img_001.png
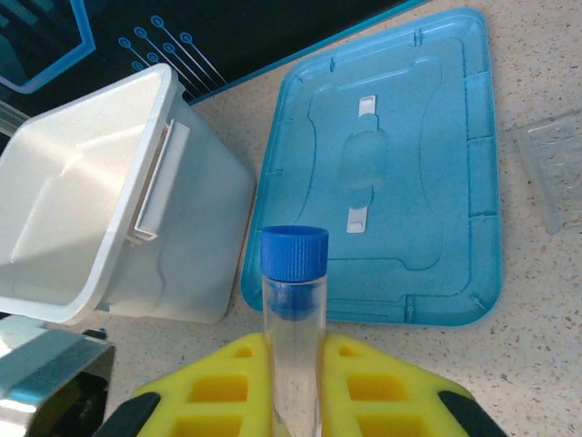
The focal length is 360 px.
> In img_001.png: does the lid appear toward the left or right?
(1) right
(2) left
(1) right
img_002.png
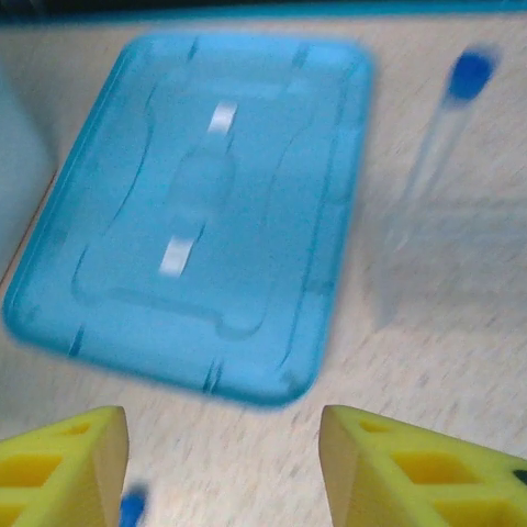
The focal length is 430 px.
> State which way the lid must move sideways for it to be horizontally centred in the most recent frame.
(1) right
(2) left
(1) right
